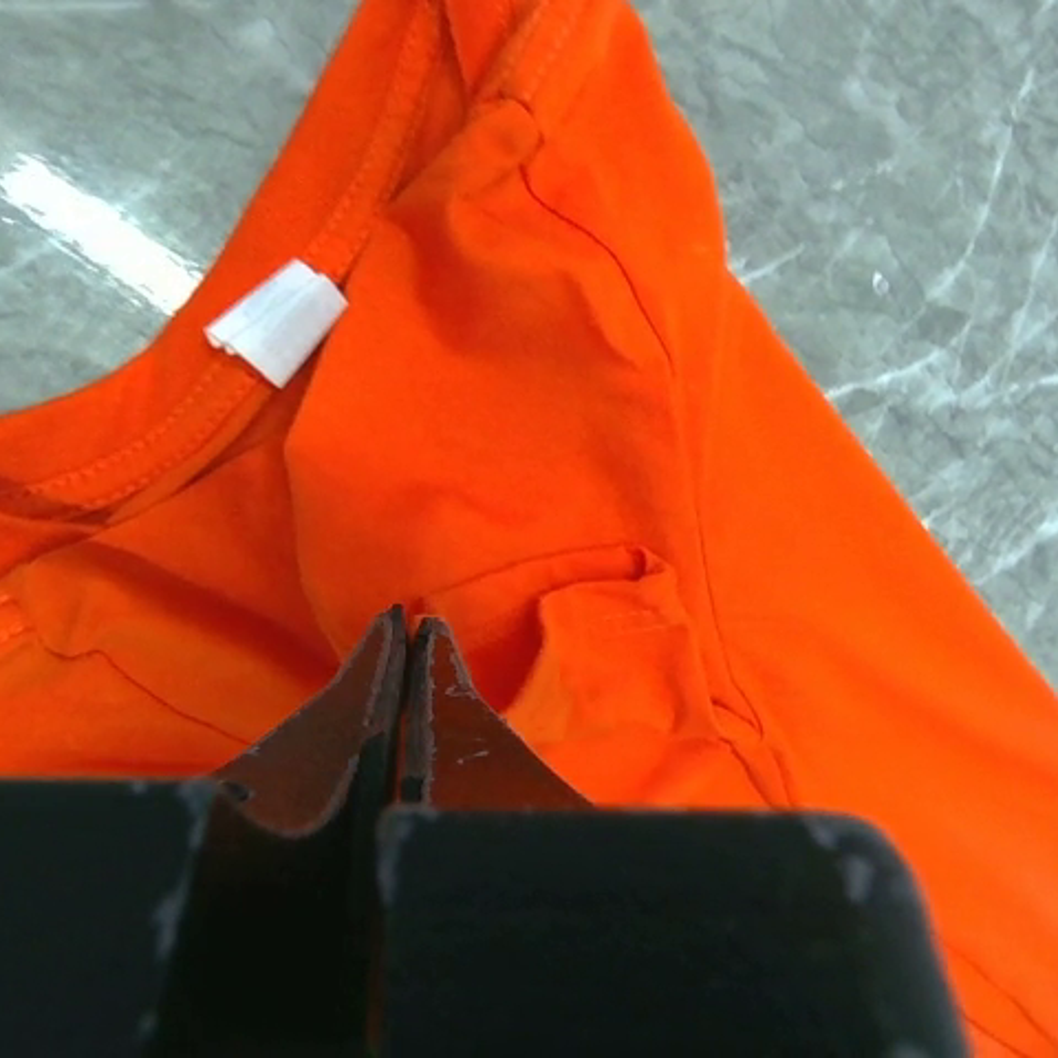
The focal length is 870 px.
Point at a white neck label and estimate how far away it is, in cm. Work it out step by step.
Location: (278, 316)
Edges: (243, 359), (327, 275)
Apparent size = √((327 − 243)² + (359 − 275)²) = 119 px
Physical size ≈ 2.8 cm
Distance from the camera = focal length × physical size ÷ apparent size = 870 × 2.8 ÷ 119 = 20.5 cm
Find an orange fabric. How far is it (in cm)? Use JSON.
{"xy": [631, 397], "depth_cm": 24.1}
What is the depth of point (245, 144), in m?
0.212
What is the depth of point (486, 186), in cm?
21.8
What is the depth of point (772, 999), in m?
0.029
